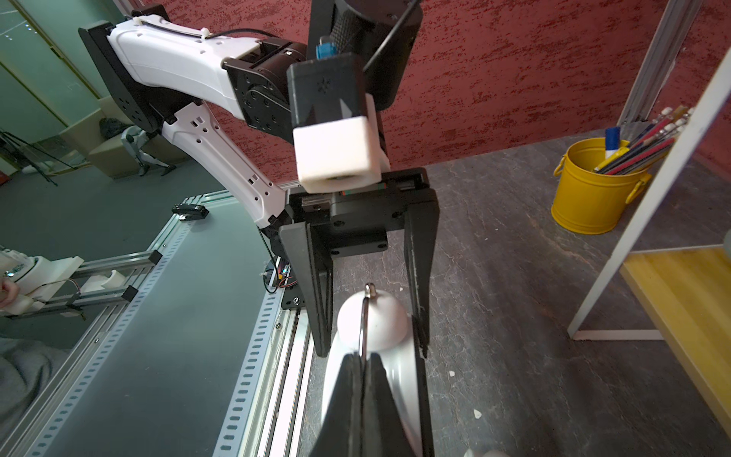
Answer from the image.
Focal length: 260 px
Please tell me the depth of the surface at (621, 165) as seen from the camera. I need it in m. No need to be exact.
0.35 meters

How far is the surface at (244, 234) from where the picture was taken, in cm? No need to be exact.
69 centimeters

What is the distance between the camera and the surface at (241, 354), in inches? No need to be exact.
18 inches

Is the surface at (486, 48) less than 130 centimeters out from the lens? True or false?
True

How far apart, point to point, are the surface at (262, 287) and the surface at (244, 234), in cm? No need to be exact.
20 centimeters

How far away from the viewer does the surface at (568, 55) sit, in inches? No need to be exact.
21 inches

